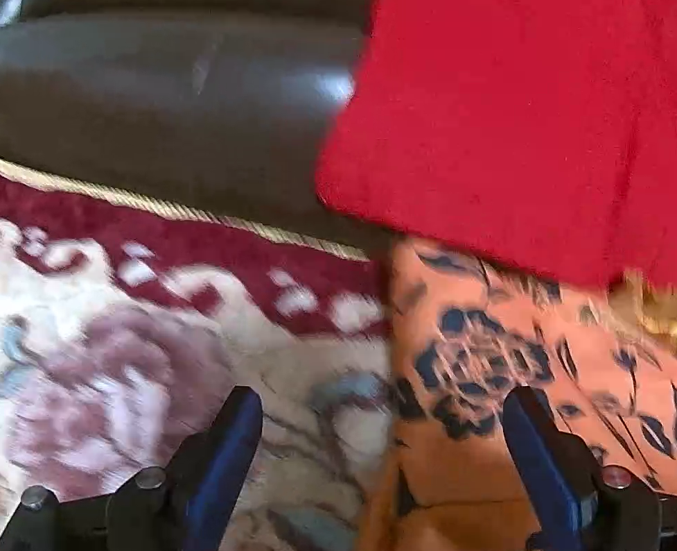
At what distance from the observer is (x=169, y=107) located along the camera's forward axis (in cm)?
31.9

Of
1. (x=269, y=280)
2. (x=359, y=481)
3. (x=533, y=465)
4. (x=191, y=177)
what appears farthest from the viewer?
(x=191, y=177)

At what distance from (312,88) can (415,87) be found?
7.9cm

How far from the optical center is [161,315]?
0.22m

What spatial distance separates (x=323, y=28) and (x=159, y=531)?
13.88 inches

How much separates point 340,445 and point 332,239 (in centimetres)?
17.4

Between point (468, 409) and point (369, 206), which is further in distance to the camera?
point (369, 206)

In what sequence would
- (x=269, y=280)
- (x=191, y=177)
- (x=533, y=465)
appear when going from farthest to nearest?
(x=191, y=177) → (x=269, y=280) → (x=533, y=465)

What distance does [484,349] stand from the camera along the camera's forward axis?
191 millimetres

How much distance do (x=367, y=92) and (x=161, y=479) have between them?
29.2cm

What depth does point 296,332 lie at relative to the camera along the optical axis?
225 mm

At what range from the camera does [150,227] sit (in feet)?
0.93

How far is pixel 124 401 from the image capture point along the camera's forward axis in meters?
0.18

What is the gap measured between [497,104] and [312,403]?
25.4 centimetres

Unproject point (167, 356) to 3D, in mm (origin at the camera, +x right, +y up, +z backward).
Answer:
(-89, -41, -206)

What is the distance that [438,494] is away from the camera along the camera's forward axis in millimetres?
149

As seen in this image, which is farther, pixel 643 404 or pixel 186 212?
pixel 186 212

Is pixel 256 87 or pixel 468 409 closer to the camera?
pixel 468 409

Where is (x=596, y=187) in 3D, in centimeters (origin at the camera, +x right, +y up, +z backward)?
(20.8, 7.3, -29.6)

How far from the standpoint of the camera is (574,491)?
65 millimetres

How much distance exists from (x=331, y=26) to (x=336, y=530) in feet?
1.14

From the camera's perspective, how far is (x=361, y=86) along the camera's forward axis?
29.9 cm

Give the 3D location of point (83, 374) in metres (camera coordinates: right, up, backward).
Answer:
(-0.135, -0.050, -0.191)
